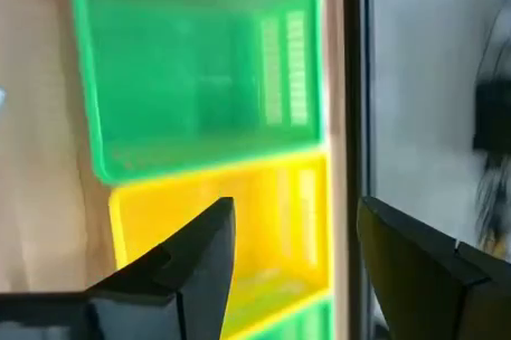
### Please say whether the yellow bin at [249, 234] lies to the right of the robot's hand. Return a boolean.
false

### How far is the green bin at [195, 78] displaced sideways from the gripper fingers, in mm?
64 mm to the left

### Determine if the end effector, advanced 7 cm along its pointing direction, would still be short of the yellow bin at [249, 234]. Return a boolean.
true

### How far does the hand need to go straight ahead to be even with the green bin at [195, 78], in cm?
about 16.2 cm

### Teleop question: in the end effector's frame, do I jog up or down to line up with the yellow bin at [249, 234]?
down

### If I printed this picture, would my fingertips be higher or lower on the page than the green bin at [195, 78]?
lower

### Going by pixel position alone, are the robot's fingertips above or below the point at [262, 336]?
above

